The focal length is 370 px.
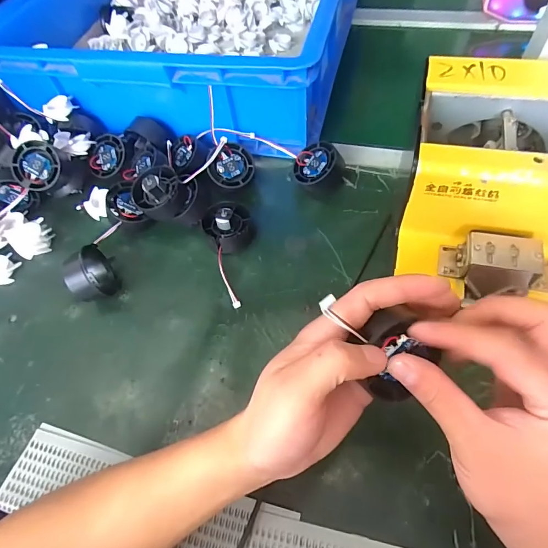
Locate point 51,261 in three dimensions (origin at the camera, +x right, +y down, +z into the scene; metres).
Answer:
(-0.250, -0.015, 0.422)

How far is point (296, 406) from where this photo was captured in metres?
0.178

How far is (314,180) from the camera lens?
0.401 metres

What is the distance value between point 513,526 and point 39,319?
402mm

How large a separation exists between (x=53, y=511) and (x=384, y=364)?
223 mm

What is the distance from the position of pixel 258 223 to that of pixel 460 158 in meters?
0.227

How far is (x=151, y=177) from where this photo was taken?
1.249ft

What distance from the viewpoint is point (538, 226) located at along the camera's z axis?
257 millimetres

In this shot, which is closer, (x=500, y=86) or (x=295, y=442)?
(x=295, y=442)

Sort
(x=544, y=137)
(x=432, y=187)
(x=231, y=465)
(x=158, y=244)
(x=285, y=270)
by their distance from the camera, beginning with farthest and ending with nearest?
(x=158, y=244)
(x=285, y=270)
(x=544, y=137)
(x=432, y=187)
(x=231, y=465)

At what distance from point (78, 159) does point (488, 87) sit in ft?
1.408

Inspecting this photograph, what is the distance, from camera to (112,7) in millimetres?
595

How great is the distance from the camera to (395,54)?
994 millimetres

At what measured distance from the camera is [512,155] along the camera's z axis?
234mm

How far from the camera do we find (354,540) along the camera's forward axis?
25.6 cm

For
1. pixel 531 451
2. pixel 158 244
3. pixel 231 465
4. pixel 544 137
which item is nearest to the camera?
pixel 531 451

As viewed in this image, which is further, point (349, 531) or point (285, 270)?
point (285, 270)

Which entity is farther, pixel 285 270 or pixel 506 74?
pixel 285 270

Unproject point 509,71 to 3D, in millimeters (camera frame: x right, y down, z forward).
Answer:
(170, -146, 271)

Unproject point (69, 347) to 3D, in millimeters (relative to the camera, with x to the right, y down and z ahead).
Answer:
(-193, 69, 354)

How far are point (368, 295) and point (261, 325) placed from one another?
0.155m

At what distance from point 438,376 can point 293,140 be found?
325 millimetres

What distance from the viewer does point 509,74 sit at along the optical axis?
271mm
